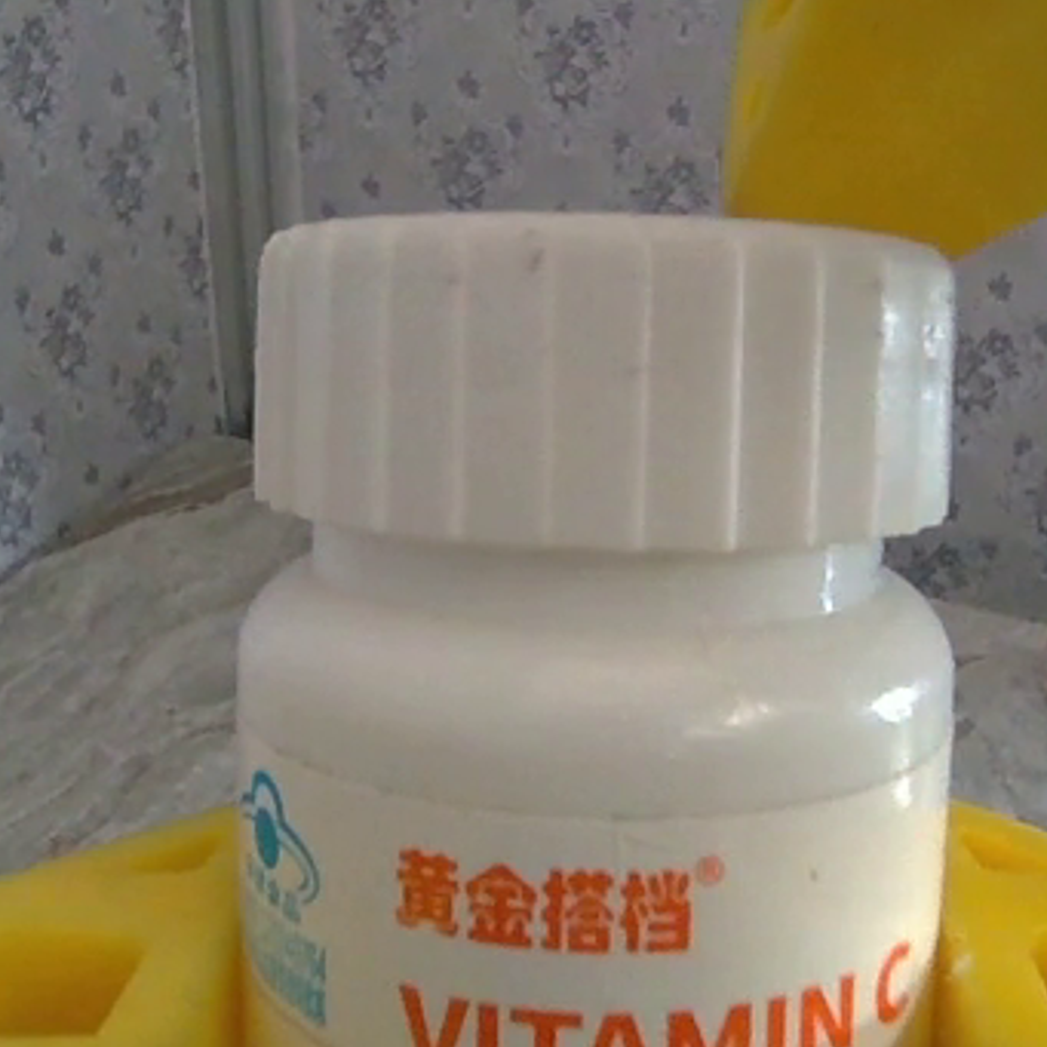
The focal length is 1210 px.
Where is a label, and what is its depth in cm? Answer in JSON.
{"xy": [474, 980], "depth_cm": 5.7}
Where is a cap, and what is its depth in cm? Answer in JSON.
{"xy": [517, 382], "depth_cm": 5.5}
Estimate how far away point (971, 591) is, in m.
0.679
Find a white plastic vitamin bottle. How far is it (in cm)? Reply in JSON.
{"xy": [597, 689], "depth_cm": 5.6}
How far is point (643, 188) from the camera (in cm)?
64.2
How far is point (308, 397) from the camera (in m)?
0.061
